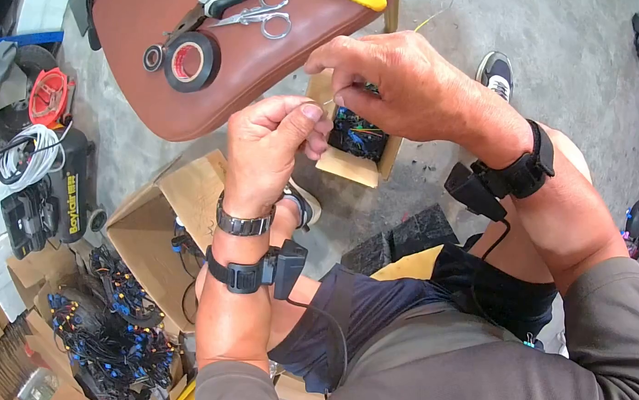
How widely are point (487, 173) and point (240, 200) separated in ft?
0.732

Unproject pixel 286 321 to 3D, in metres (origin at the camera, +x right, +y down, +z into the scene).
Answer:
(-0.049, 0.176, 0.383)

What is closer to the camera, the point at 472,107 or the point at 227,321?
the point at 472,107

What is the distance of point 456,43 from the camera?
1.887ft

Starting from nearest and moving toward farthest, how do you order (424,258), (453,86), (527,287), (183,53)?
(453,86), (183,53), (527,287), (424,258)

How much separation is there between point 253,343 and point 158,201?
715 millimetres

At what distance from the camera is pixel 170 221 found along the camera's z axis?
827 millimetres

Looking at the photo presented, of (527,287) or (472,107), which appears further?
(527,287)

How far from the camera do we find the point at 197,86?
0.261 metres

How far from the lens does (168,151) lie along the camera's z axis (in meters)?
0.830

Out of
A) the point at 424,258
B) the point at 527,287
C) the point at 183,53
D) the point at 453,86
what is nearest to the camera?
the point at 453,86

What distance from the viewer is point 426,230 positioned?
67.5 cm

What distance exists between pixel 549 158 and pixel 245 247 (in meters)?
0.289

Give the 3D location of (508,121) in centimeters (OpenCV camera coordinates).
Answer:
(14.7, -6.2, 17.9)

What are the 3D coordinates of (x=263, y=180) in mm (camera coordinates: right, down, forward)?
(-49, -17, 243)

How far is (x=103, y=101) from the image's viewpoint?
799 mm

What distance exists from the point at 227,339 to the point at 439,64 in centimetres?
34.3

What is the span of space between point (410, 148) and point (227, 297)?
1.969 feet

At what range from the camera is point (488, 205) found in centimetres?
23.4

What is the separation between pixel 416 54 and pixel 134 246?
0.880 m

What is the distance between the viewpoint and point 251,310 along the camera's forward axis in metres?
0.296

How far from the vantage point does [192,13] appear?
233mm
